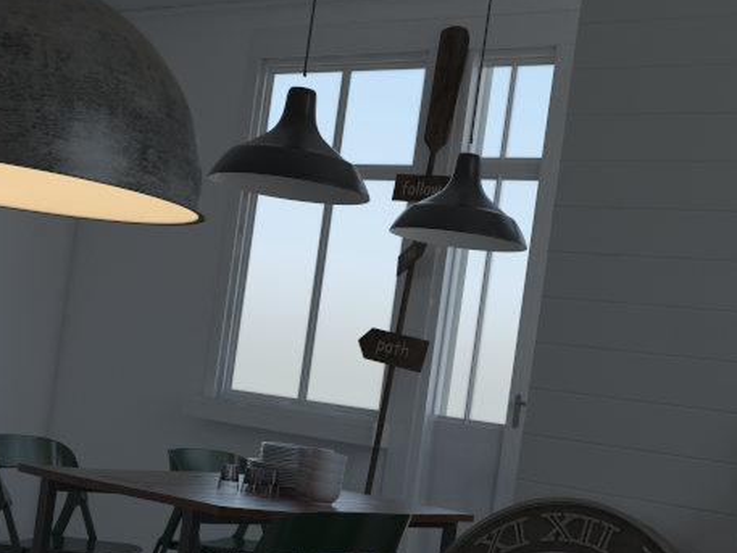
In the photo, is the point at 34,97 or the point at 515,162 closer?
the point at 34,97

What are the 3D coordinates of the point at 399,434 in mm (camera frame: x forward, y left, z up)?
(7790, -168, -866)

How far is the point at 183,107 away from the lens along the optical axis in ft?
6.77

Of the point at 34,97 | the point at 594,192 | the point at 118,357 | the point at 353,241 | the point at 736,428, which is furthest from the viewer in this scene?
the point at 118,357

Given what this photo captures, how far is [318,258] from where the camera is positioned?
8.43 meters

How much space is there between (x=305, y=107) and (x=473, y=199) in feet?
3.68

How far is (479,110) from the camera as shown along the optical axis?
7882 mm

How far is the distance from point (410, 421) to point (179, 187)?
19.1 feet

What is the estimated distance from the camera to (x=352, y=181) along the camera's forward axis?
5.59 m

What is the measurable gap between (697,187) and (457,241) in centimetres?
272

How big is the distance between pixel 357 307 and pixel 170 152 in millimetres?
6231

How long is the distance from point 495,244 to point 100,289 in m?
3.54

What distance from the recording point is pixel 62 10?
1.95 meters

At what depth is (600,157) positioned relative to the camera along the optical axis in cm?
454

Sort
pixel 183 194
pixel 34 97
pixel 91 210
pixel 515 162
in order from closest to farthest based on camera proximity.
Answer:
pixel 34 97 < pixel 183 194 < pixel 91 210 < pixel 515 162

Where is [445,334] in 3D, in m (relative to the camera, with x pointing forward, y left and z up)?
(7.79, -0.42, -0.32)

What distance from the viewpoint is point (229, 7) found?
9.11 m

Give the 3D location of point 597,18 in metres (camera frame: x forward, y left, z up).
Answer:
(4.63, -0.73, 0.82)

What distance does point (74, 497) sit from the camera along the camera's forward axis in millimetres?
6273

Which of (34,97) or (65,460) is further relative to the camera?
(65,460)

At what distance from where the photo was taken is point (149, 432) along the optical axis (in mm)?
9036

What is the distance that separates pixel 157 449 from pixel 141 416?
26cm

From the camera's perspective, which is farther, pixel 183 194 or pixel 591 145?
pixel 591 145
